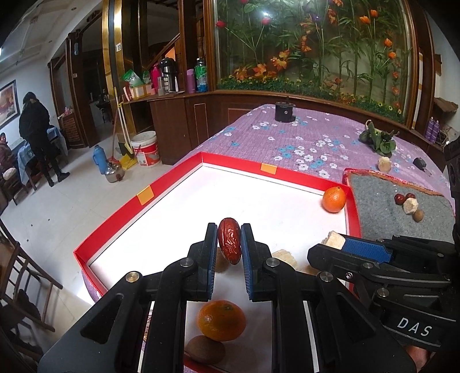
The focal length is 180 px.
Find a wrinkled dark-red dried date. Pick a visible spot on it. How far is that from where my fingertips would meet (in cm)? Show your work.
Where the fingertips would meet: at (227, 233), depth: about 13.1 cm
Wrinkled dark-red dried date: at (229, 240), depth: about 10.9 cm
Forward = object depth - fingertip depth = 10.9 - 13.1 = -2.2 cm
Right of the fingertips: about 0.1 cm
Down from the fingertips: about -0.1 cm
Straight-line distance = sqrt(forward^2 + right^2 + down^2) = sqrt((-2.2)^2 + 0.1^2 + (-0.1)^2) = 2.2 cm
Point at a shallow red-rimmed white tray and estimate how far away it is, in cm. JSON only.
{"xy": [172, 176], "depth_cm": 25.8}
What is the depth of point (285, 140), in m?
0.41
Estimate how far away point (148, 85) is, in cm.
156.9
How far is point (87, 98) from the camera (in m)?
2.32
